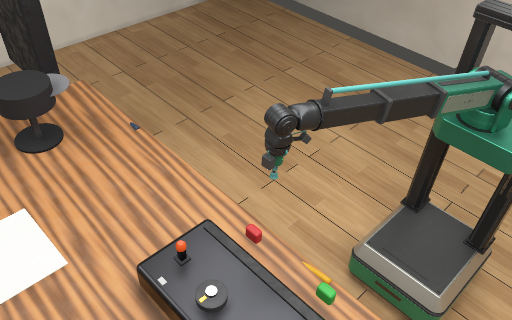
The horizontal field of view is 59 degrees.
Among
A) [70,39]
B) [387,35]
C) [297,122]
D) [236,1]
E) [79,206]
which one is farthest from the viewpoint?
[236,1]

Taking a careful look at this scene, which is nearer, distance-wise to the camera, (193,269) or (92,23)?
(193,269)

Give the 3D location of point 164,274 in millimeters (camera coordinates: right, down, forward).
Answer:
(-249, 311, 1238)

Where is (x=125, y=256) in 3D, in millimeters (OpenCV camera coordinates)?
(-400, 296, 1397)

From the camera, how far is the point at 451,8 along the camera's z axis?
3.737 meters

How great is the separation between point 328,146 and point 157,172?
164.6cm

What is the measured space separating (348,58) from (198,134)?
5.444ft

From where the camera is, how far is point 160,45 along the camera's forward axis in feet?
13.263

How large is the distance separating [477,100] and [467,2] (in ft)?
8.465

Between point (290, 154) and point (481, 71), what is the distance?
1.626m

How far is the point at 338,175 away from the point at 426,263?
909 millimetres

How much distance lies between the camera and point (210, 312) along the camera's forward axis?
3.782 ft

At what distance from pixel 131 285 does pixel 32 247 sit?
0.349 metres

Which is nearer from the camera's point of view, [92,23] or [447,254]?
[447,254]

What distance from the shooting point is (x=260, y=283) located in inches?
48.38

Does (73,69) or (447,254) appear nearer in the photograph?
(447,254)

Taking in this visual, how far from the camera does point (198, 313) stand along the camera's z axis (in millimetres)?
1156

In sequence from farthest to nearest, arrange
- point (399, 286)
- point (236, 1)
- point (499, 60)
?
1. point (236, 1)
2. point (499, 60)
3. point (399, 286)

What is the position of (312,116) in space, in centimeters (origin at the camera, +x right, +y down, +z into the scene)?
(14.2, -11.0, 114.8)

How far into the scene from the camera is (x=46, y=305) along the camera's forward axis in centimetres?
126.4

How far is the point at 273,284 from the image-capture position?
47.99 inches

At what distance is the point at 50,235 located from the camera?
1445mm

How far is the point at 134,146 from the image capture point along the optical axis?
1786mm
